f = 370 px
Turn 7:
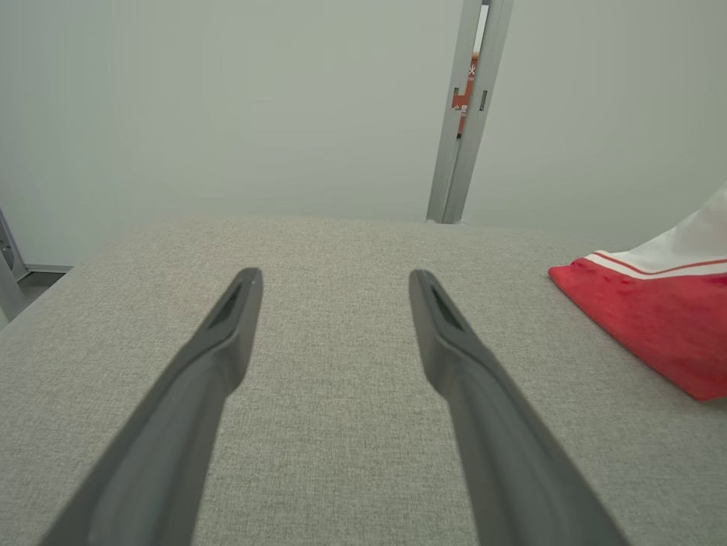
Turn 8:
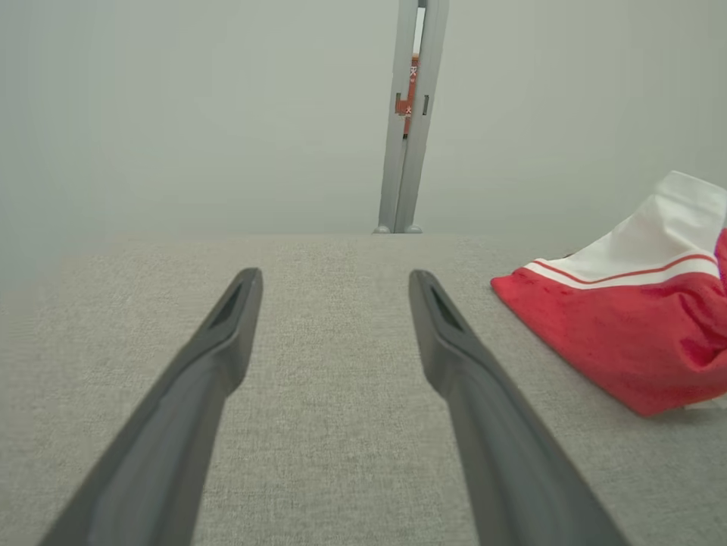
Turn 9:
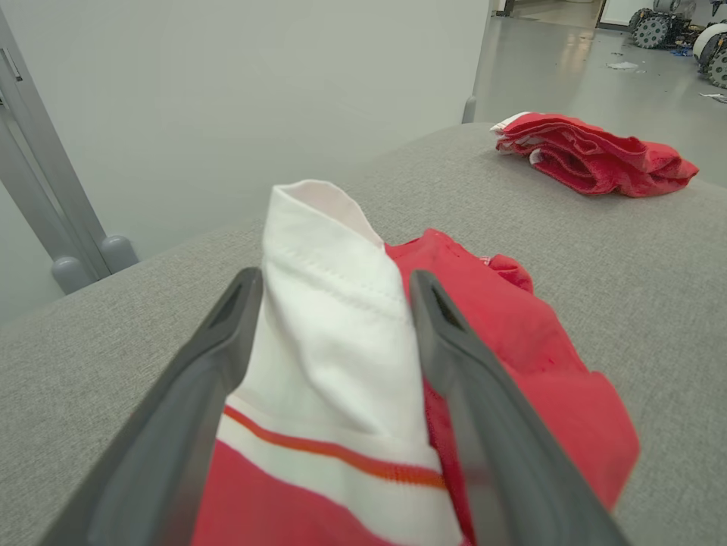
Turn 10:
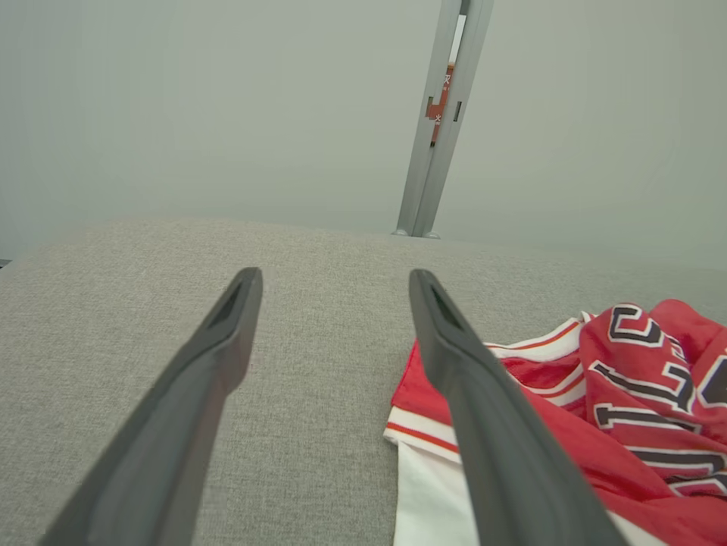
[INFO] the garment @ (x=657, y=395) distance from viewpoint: 19 cm
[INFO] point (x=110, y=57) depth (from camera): 56 cm
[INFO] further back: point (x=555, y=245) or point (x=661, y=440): point (x=555, y=245)
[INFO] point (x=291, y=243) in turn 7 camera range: 40 cm
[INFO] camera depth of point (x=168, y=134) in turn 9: 51 cm
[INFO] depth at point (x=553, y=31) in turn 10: 62 cm
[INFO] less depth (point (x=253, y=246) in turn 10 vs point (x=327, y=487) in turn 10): point (x=327, y=487) in turn 10
